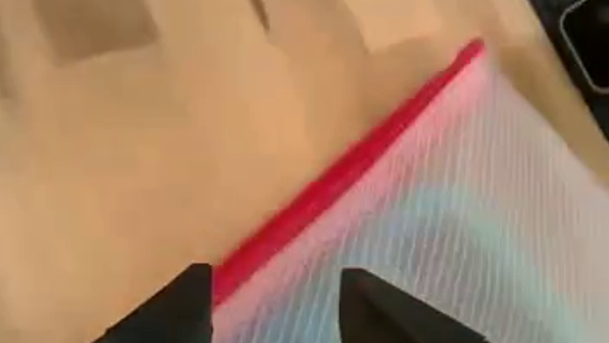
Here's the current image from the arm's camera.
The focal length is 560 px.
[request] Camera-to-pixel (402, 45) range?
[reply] Around 27.4 centimetres.
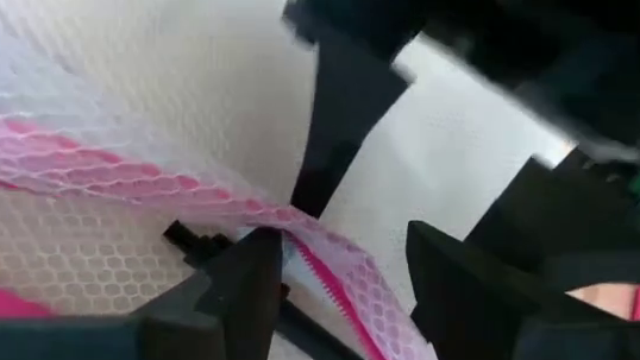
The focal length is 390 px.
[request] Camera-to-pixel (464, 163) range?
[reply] Around 19.4 centimetres.
